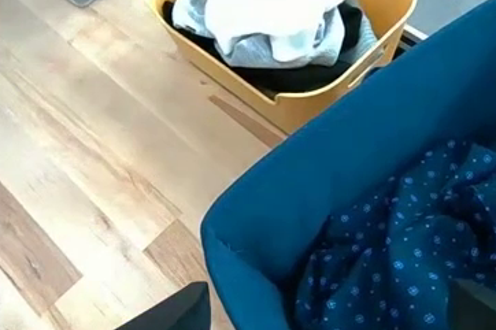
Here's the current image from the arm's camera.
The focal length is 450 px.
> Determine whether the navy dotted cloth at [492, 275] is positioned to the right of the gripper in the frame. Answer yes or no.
yes
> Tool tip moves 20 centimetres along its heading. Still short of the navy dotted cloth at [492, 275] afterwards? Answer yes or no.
no
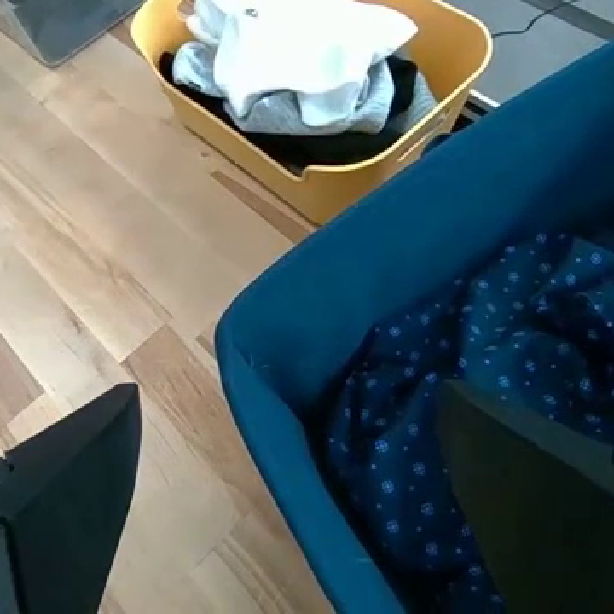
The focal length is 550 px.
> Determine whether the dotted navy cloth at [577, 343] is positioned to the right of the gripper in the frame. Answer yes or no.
yes
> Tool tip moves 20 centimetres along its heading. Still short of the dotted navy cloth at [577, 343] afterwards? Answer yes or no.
no
